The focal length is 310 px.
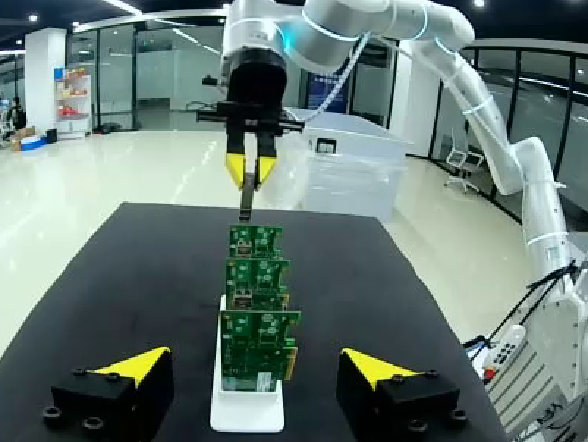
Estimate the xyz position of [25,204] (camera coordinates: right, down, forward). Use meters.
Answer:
(-2.633, -0.209, 2.201)

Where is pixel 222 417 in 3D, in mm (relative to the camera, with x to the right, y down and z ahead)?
(-73, 209, 274)

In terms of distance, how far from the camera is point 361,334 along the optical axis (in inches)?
17.03

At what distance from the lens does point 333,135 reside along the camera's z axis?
2.370m

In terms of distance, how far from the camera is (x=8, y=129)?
4041mm

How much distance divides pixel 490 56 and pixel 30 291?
6205 mm

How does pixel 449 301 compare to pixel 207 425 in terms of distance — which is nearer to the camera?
pixel 207 425

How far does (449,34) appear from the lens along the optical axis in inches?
21.49

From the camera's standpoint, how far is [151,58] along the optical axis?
4.556 meters

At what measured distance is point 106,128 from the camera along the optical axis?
4.845m

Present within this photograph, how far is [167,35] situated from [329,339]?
5834mm

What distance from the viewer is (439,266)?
86.04 inches

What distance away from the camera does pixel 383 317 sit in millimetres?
469

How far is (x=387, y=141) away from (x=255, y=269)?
7.908 ft

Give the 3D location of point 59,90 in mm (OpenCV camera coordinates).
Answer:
(-4304, -2569, 4179)

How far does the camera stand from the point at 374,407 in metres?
0.074

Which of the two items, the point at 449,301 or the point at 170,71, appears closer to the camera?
the point at 449,301

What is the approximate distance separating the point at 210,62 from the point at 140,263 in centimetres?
534.1

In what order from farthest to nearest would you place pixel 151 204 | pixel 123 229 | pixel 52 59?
pixel 52 59 > pixel 151 204 > pixel 123 229

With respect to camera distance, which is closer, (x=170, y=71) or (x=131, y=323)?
(x=131, y=323)

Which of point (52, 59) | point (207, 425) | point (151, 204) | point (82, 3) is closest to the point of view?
point (207, 425)

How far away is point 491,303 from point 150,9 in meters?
6.391

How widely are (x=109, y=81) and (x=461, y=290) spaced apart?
239.09 inches
